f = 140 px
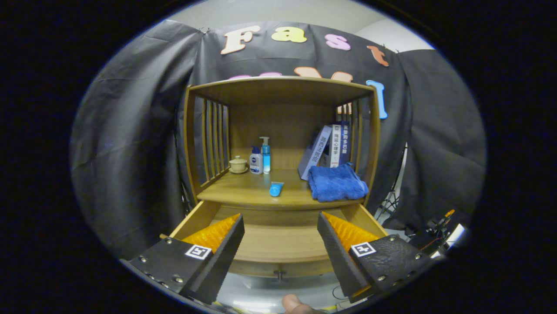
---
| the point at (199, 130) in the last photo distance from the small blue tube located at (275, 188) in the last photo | 63 cm. |
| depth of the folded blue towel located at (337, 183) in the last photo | 38 cm. |
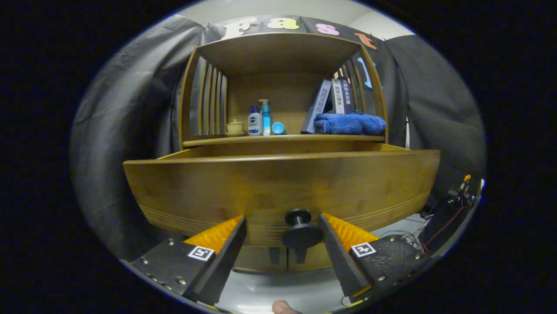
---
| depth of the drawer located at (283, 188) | 14 cm. |
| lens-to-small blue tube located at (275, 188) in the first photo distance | 42 cm. |
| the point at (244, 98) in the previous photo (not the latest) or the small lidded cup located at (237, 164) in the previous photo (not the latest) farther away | The small lidded cup located at (237, 164) in the previous photo (not the latest). |
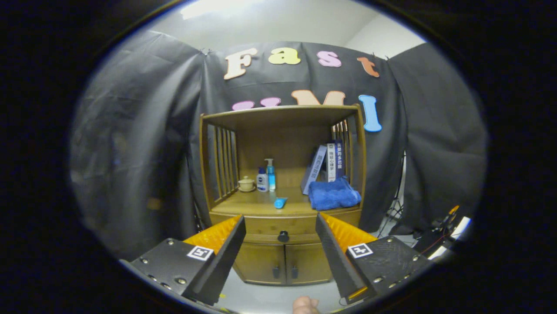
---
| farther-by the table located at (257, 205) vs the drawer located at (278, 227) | 9 cm. |
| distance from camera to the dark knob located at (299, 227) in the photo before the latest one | 12 cm. |
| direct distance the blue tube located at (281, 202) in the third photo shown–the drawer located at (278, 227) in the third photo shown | 10 cm. |
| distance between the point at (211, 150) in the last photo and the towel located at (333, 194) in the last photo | 77 cm. |
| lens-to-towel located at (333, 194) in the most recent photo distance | 44 cm. |
